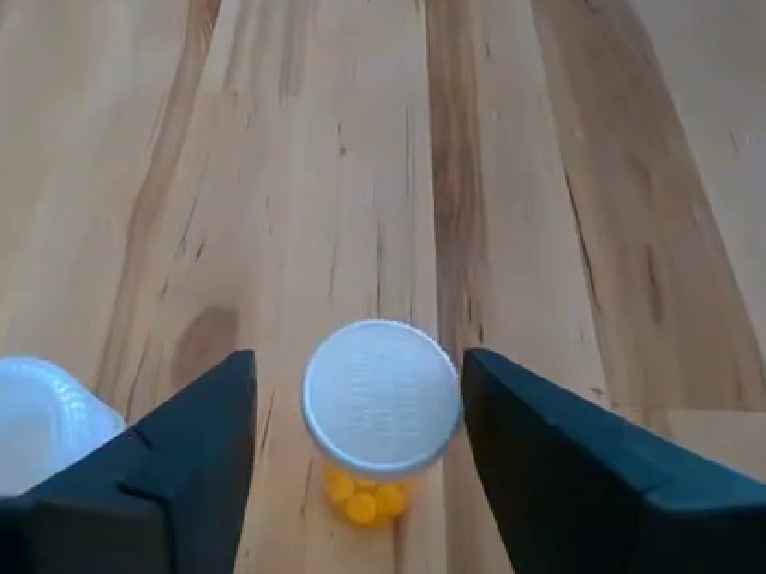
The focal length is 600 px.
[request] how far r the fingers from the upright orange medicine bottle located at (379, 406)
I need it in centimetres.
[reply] The upright orange medicine bottle located at (379, 406) is located 1.5 cm from the end effector's fingertips.
